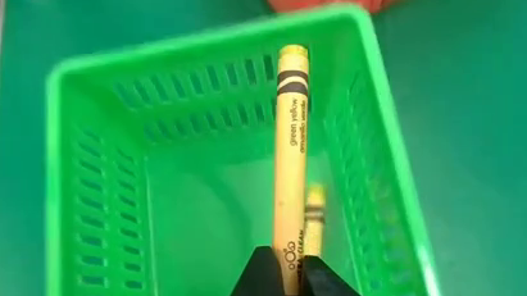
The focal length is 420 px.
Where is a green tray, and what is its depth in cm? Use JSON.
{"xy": [92, 228], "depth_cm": 14.7}
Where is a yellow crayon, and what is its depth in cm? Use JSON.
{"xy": [290, 164], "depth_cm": 10.9}
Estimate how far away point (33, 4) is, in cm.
22.8
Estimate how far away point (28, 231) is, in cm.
19.4
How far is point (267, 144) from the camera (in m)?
0.186
